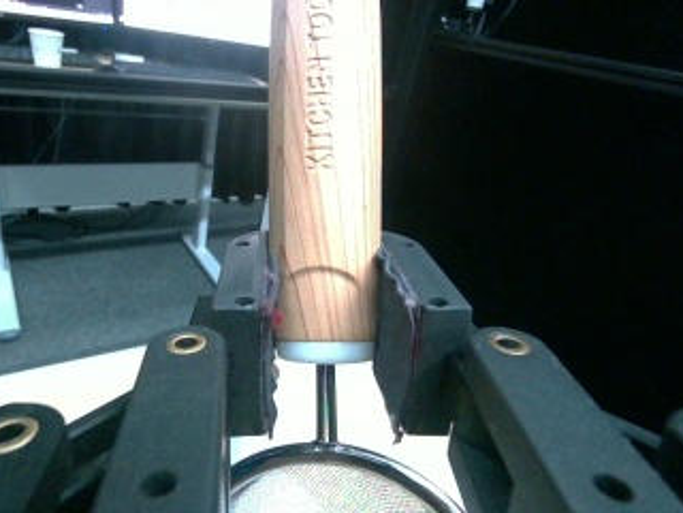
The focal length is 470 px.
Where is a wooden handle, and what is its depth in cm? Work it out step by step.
Location: (325, 33)
Edge pixels: (269, 181), (378, 181)
Size in pixels = 378 - 269 = 109 px
True size ~ 2.3 cm
Depth = focal length * true size / size in pixels = 470 * 2.3 / 109 = 9.9 cm
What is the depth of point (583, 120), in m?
1.235
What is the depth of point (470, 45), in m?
1.356
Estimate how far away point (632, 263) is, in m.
1.181
